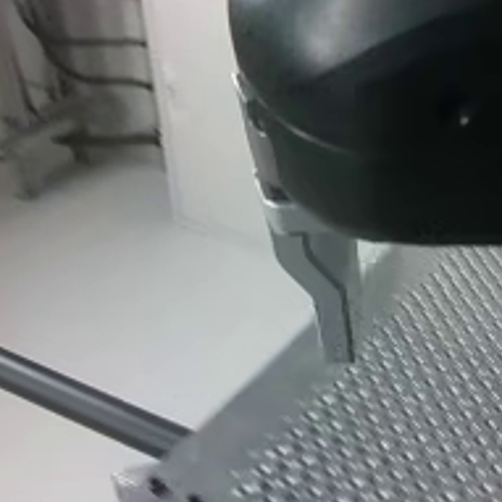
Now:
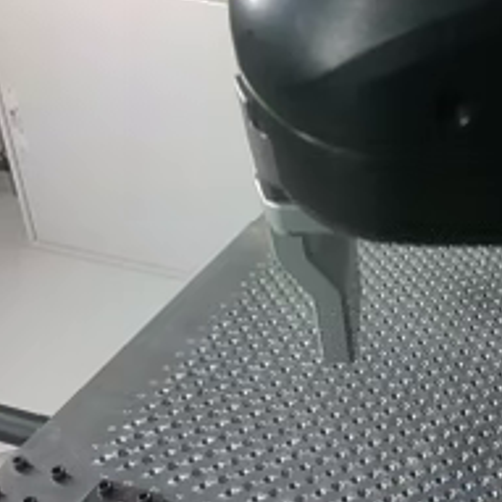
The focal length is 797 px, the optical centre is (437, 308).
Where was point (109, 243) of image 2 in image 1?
[248, 225]
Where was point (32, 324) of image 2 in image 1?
[169, 299]
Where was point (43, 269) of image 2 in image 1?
[184, 245]
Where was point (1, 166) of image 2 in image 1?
[153, 140]
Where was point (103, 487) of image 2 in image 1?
out of view
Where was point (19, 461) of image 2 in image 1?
[156, 483]
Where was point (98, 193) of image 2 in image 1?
[243, 175]
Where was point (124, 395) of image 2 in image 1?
[269, 415]
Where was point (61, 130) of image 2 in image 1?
[215, 110]
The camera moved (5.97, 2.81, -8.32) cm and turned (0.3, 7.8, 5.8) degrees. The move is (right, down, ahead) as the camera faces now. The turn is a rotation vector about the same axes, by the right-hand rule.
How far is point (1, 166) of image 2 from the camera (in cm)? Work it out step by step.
Match in image 1: (153, 140)
Lens distortion: small
With the camera's turn undone = (153, 140) rotated by (-0.3, -7.8, -5.8) degrees = (7, 171)
Disparity in x = 7 − 1 = 6 px, too small to triangulate
Estimated depth ≈ 224.0 cm
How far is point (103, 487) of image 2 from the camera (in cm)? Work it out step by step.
Match in image 1: out of view, so can't triangulate
Estimated depth ≈ 55.9 cm
